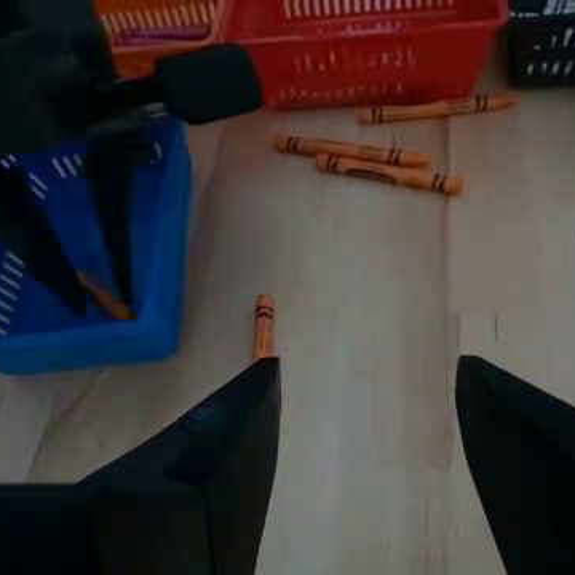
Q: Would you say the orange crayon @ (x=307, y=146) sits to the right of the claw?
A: no
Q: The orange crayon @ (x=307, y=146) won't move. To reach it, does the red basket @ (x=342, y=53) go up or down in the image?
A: down
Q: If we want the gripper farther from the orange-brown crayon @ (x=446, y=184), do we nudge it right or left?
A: left
